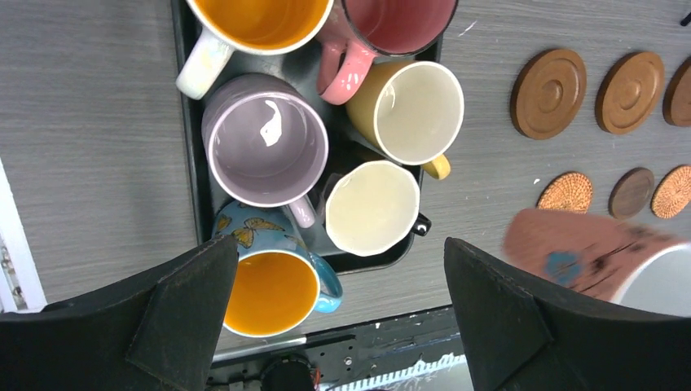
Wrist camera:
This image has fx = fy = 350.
Q1. Is the dark wooden rimmed coaster at (547,94) to the gripper's left or to its right?
A1. right

Q2. How far must the fingertips go to be at the yellow cup at (407,105)?
A2. around 211 millimetres

Q3. What's the camera's distance to the dark wooden rimmed coaster at (547,94)?
A3. around 435 millimetres

